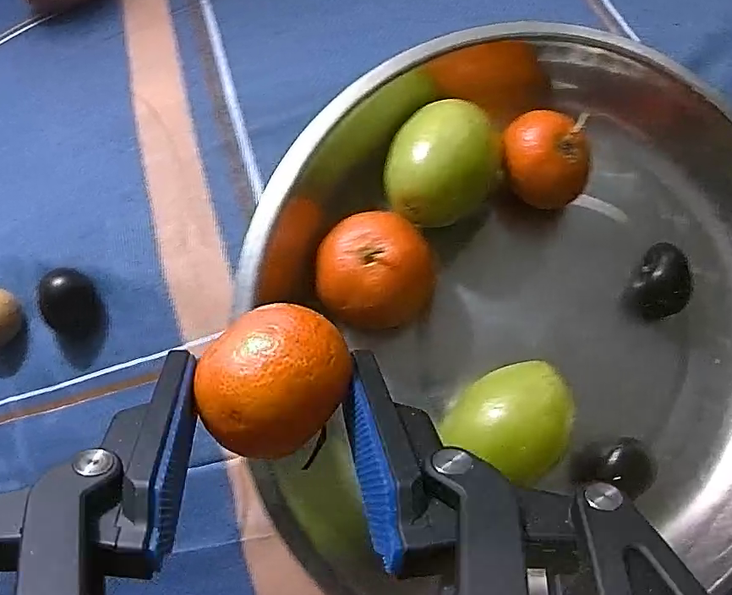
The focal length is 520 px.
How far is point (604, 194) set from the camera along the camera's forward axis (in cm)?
19.7

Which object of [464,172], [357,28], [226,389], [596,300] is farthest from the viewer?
[357,28]

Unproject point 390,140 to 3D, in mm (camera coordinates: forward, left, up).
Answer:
(189, -10, 58)

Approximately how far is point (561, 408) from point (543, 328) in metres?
0.046

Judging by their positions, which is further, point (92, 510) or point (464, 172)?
point (464, 172)

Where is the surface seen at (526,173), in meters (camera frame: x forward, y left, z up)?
(0.175, -0.058, 0.042)

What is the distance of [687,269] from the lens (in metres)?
0.168

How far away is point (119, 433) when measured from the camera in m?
0.084

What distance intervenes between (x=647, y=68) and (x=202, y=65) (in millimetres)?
200

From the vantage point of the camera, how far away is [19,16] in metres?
0.240

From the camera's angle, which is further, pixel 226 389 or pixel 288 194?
pixel 288 194

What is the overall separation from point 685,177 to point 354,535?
0.192m

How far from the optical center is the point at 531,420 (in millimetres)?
145

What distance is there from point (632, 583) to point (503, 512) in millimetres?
25

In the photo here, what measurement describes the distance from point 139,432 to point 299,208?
0.349ft

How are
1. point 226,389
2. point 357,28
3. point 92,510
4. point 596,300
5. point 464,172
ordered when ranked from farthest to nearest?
point 357,28
point 596,300
point 464,172
point 226,389
point 92,510

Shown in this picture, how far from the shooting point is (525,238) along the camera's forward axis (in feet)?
0.641

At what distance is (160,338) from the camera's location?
0.190 metres

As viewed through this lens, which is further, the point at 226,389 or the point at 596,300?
the point at 596,300

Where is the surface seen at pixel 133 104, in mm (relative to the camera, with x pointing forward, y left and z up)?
(214, 108, 90)

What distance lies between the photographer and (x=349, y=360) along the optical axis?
0.367ft

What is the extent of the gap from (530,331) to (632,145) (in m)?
0.093

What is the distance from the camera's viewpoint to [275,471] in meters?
0.150
